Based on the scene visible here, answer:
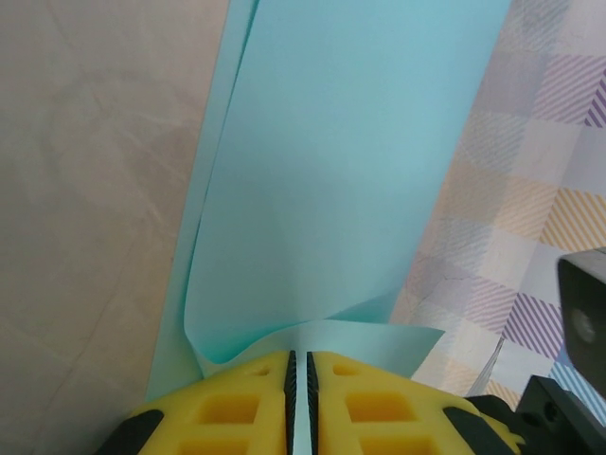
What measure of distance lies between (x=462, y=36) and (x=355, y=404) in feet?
0.353

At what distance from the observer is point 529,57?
17.7 cm

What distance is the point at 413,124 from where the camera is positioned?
107 millimetres

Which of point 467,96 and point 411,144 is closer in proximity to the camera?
point 411,144

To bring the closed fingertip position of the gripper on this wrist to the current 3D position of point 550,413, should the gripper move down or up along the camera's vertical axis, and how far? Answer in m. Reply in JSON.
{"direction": "down", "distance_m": 0.033}

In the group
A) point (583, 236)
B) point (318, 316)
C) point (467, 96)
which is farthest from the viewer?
point (583, 236)

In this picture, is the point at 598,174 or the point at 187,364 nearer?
the point at 187,364

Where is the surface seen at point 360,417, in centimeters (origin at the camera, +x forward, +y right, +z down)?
(7.1, 1.2, 3.6)

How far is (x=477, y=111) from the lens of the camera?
0.477 ft

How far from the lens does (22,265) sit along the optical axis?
0.043 m

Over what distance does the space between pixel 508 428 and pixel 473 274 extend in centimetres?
13.6

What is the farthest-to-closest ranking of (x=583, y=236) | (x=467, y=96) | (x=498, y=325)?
(x=583, y=236), (x=498, y=325), (x=467, y=96)

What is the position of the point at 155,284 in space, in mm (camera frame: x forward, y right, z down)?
(58, -22, 9)

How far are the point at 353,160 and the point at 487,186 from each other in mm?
138

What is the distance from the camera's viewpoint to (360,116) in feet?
0.279

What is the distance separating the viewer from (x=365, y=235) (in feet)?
0.351

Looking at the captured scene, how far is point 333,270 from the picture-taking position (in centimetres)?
9.9

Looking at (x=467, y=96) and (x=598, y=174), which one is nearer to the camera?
(x=467, y=96)

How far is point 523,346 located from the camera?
0.602 metres

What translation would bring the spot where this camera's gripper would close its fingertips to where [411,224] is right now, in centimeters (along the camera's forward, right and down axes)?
(3.8, 3.9, -3.7)

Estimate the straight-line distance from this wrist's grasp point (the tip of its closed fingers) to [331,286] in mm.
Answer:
23

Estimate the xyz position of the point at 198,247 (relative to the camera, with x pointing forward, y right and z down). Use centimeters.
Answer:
(6.3, -1.7, 0.3)

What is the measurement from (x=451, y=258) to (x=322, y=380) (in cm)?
13.8

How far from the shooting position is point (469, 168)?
161 mm

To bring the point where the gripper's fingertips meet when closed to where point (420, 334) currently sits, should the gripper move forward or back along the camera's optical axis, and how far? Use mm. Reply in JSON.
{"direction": "forward", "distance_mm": 43}

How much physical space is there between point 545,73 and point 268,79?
220 mm

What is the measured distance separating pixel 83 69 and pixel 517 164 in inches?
10.09
